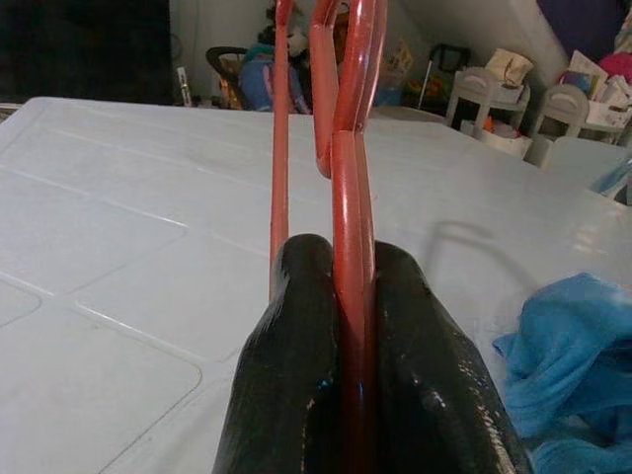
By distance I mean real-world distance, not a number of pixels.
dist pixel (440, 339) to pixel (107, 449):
15.7 centimeters
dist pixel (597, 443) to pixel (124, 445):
21.1 centimeters
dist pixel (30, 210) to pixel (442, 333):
35.3 centimeters
